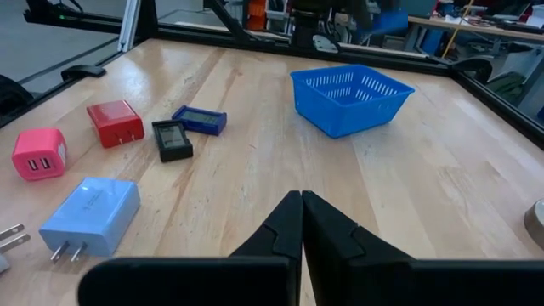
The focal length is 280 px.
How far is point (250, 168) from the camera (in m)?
0.303
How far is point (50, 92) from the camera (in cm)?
38.5
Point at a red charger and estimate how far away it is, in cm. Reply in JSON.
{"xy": [116, 119], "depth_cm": 30.3}
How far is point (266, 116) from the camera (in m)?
0.399
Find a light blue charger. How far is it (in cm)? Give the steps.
Position in the image: (86, 226)
Edge pixels: (66, 198), (118, 243)
Size in pixels = √((118 − 66)² + (243 − 198)²) = 69 px
True size ≈ 5.1 cm
Depth = focal length × true size ÷ size in pixels = 280 × 5.1 ÷ 69 = 20.7 cm
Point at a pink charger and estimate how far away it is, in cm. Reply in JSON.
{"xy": [38, 155], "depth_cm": 24.3}
